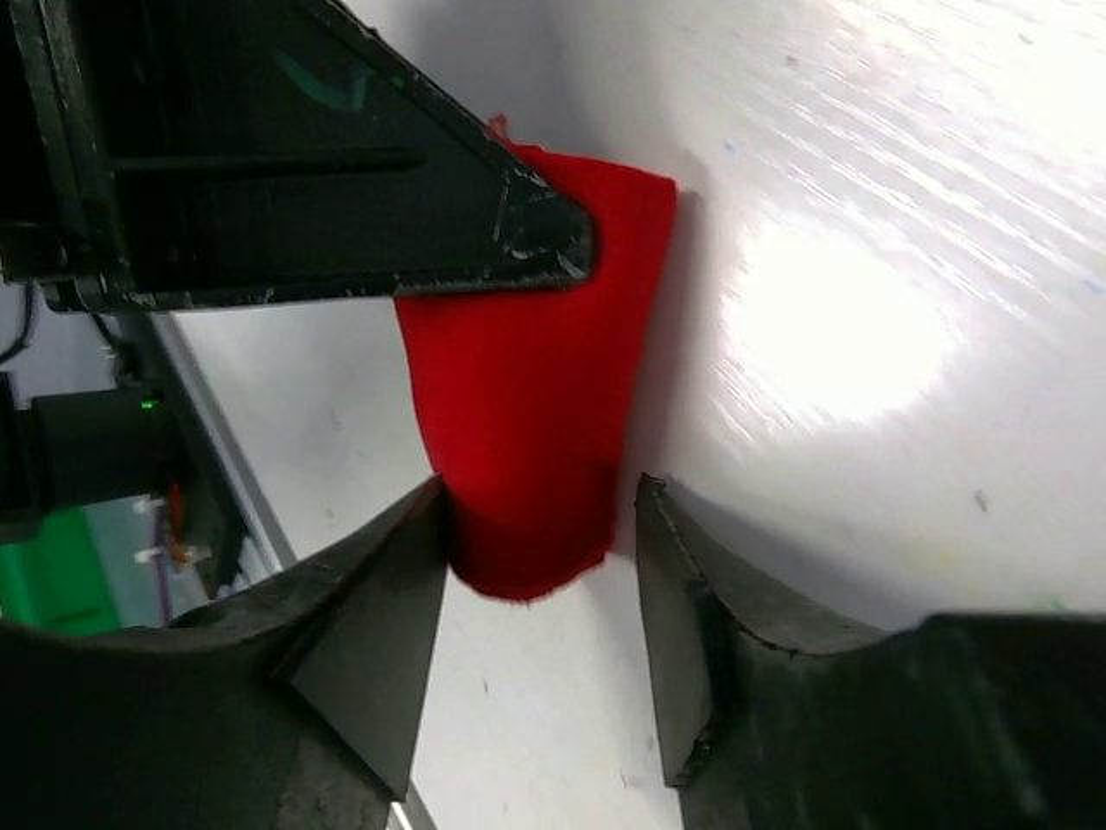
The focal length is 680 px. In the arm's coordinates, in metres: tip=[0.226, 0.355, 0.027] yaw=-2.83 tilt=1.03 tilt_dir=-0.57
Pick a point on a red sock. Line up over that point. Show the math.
Red sock: pixel (521, 376)
Spot straight below the gripper: (542, 495)
Gap right in the picture ≈ 0.012 m (measured in the arm's xy plane; from this camera angle, the point appears left of the landing spot)
Gap up in the picture ≈ 0.028 m
Picture right, in the arm's axes = (cos(yaw), sin(yaw)) = (cos(-2.83), sin(-2.83)) = (-0.952, -0.307)
Picture up, in the arm's axes = (-sin(yaw), cos(yaw)) = (0.307, -0.952)
Move = gap right × picture right + gap up × picture up = 0.012 × (-0.952, -0.307) + 0.028 × (0.307, -0.952) = (-0.003, -0.030) m
Goal = tip + move = (0.226, 0.355) + (-0.003, -0.030) = (0.223, 0.325) m
Length of the move = √((-0.003)² + (-0.030)²) = 0.030 m
Already lined up (within 0.02 m)? 0.030 ≥ 0.02, so no
